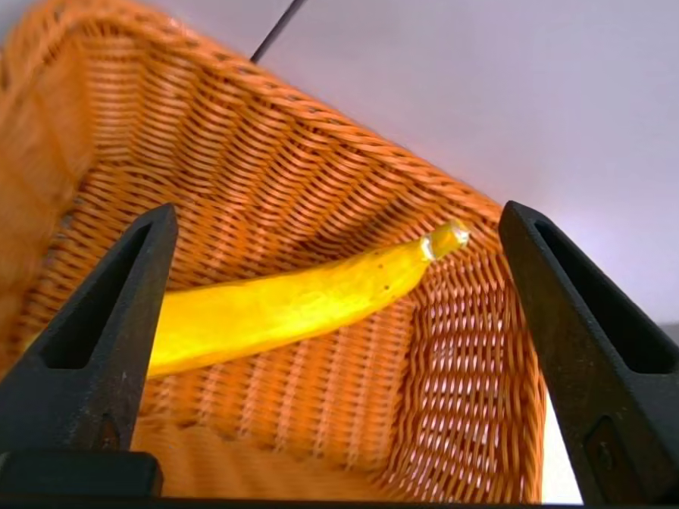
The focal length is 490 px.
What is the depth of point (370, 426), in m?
0.292
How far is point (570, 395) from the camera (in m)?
0.084
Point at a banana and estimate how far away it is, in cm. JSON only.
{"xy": [290, 307], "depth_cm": 25.0}
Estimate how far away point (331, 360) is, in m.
0.291
